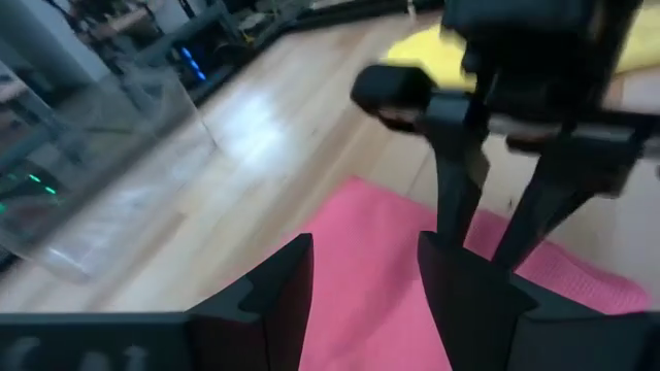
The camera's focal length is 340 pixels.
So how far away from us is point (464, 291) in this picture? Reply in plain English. Measured from the camera, point (464, 291) is 7.4cm away.
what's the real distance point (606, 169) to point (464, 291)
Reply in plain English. The Euclidean distance from point (606, 169) to point (464, 291) measures 9.9cm.
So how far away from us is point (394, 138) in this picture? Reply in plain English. From the viewpoint of this photo, point (394, 138) is 33.0cm away.
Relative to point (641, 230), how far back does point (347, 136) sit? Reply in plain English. The depth of point (347, 136) exceeds that of point (641, 230) by 17.6cm.
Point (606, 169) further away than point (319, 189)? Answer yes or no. No.
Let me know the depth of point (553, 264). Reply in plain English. Point (553, 264) appears at a camera distance of 19.2cm.
